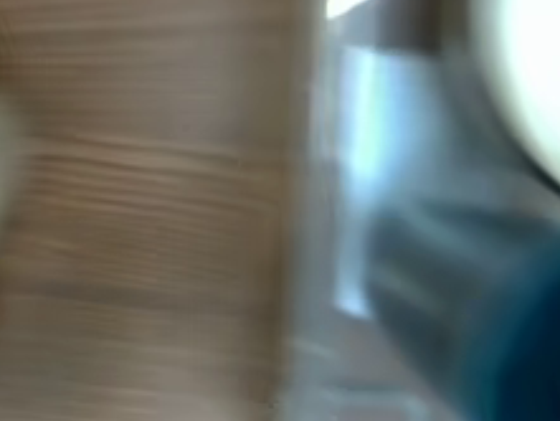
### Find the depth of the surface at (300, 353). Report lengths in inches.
Roughly 16.1 inches.

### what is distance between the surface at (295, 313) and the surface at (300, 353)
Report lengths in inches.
My estimate is 0.8 inches.

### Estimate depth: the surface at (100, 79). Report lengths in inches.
Maybe 14.9 inches.

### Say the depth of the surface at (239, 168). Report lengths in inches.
It's 15.5 inches away.

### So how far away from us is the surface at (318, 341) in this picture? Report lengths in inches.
16.1 inches.

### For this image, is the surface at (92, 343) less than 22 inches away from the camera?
Yes

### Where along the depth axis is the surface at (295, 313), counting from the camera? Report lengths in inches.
About 16.0 inches from the camera.

